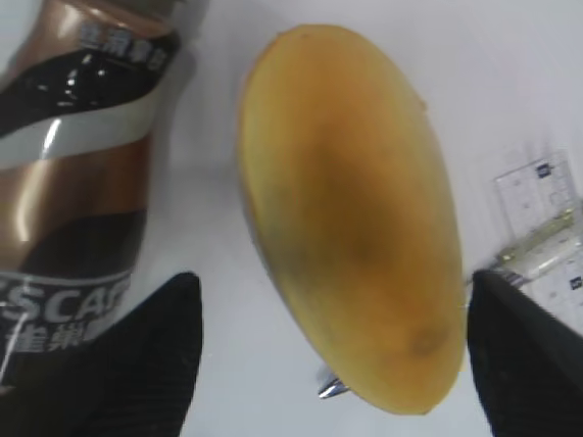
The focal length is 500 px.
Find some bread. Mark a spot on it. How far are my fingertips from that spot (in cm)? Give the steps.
Where the fingertips would meet: at (336, 307), depth ≈ 12.0 cm
Bread: at (347, 216), depth ≈ 12.2 cm
Ahead = object depth − fingertip depth = 12.2 − 12.0 = 0.2 cm
Right of the fingertips ≈ 0.3 cm
Down from the fingertips ≈ -2.2 cm
Straight-line distance = √(ahead² + right² + down²) = √(0.2² + 0.3² + (-2.2)²) = 2.2 cm
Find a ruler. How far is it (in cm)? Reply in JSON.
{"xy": [551, 243], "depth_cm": 19.4}
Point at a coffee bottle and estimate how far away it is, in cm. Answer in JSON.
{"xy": [87, 142], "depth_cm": 12.5}
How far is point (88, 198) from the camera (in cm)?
12.7
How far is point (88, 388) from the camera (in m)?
0.07
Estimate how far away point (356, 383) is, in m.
0.14
